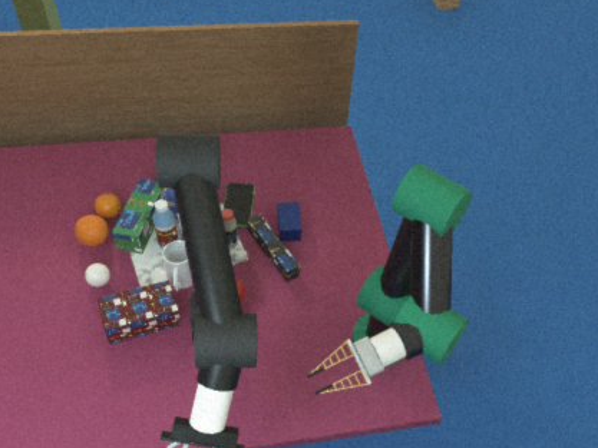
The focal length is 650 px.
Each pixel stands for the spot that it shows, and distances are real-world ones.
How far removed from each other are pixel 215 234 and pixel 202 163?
4.20 inches

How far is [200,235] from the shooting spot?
0.986 meters

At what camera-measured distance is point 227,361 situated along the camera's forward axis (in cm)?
96.2

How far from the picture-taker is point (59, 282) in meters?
1.625

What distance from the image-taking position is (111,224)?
69.21 inches

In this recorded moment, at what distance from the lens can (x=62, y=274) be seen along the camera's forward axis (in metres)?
1.643

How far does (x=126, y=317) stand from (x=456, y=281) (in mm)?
1627

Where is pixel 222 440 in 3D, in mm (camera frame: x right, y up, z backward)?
(-119, -338, -1004)

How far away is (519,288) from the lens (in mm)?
2708

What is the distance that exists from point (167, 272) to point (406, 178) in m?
0.671

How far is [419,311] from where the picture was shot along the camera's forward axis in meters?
1.243

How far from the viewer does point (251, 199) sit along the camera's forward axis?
1825mm

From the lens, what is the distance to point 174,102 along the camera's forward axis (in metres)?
2.003

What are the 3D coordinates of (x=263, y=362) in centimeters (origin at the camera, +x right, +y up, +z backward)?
(-8.3, -32.1, -149.1)

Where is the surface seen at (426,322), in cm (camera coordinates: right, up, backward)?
(24.6, -19.0, -123.2)

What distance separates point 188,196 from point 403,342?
51.6cm
